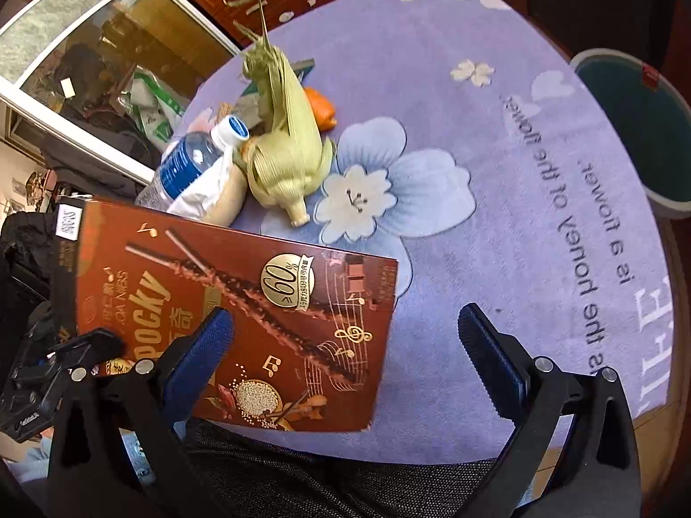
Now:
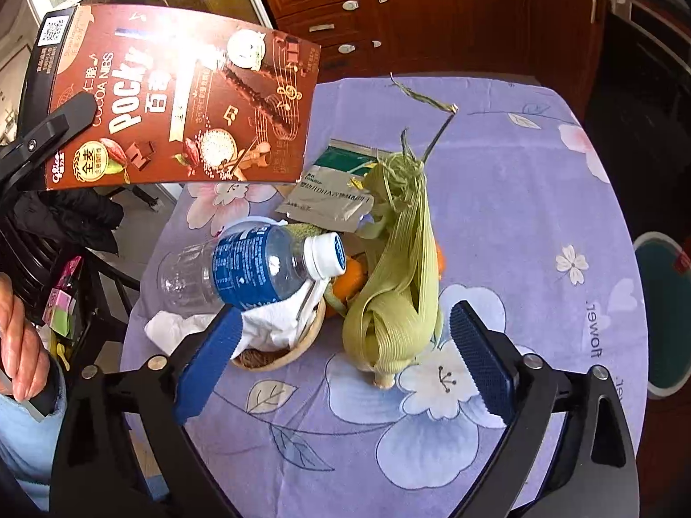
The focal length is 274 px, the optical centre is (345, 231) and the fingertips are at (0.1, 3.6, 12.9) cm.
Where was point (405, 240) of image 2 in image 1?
[279, 96]
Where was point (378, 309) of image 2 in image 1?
[257, 143]
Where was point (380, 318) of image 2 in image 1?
[257, 148]
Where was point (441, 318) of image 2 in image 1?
[337, 148]
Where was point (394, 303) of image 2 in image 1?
[270, 136]
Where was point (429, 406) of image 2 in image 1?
[345, 230]
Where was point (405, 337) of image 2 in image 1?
[278, 154]
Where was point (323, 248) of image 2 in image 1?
[221, 126]
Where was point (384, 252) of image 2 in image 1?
[274, 116]
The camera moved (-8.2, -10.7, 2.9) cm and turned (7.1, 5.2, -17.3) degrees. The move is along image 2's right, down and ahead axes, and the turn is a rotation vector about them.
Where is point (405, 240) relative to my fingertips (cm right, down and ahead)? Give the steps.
In image 1: (279, 96)
Lens distortion: too large to triangulate
Depth: about 18.5 cm
Right of the camera = (x - centre x) * depth / focal length = (405 - 345) * 18.5 / 274 = 4.1 cm
Down from the camera = (y - centre y) * depth / focal length = (240 - 231) * 18.5 / 274 = 0.6 cm
Offset = (right, down, depth) - fingertips = (4.1, 0.6, 18.5) - (0.1, 3.6, 12.9) = (4.0, -3.0, 5.6) cm
Between the fingers? no
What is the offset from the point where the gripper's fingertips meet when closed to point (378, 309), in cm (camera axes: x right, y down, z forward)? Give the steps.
In image 1: (257, 143)
Lens distortion: too large to triangulate
Depth: about 16.0 cm
Right of the camera: about 2.0 cm
Down from the camera: about 4.7 cm
Offset = (right, down, depth) - fingertips = (2.0, 4.7, 16.0) - (0.1, 3.6, 12.9) = (1.9, 1.1, 3.1) cm
Between the fingers? no
